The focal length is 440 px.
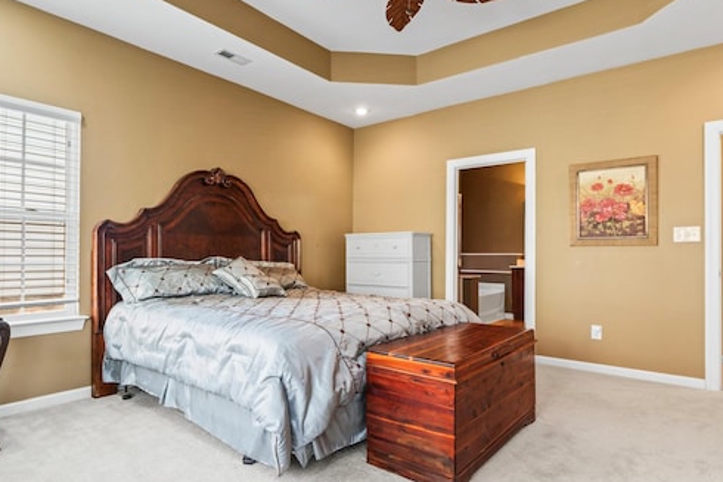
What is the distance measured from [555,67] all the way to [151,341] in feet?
13.1

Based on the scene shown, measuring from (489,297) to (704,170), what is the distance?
3.75 meters

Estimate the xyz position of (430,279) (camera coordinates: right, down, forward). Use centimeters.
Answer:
(78, 45, 507)

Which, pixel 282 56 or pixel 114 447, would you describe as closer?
pixel 114 447

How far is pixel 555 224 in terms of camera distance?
4.37m

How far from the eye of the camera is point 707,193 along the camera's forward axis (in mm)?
3655

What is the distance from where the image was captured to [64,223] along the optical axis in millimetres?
3145

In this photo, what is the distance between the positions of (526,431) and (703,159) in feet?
8.98

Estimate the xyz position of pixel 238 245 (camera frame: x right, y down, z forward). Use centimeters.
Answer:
(-122, 5, 424)

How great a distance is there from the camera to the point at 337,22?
382cm

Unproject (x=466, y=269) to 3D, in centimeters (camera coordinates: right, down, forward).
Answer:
(187, 51, 790)

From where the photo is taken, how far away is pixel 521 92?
15.0 ft

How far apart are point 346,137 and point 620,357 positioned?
389 cm

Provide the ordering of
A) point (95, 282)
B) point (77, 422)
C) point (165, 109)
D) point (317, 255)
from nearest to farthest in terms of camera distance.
point (77, 422), point (95, 282), point (165, 109), point (317, 255)

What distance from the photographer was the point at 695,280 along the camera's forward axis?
12.1 ft

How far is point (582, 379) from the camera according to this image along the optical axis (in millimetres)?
3785

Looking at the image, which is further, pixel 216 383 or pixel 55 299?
pixel 55 299

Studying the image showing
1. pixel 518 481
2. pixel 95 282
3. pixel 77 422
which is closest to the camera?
pixel 518 481

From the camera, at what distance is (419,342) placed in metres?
2.39

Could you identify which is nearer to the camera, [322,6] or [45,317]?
[45,317]

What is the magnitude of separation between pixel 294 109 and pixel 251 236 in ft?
5.36

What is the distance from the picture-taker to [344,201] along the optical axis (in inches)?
225

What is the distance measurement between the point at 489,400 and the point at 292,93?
365 centimetres
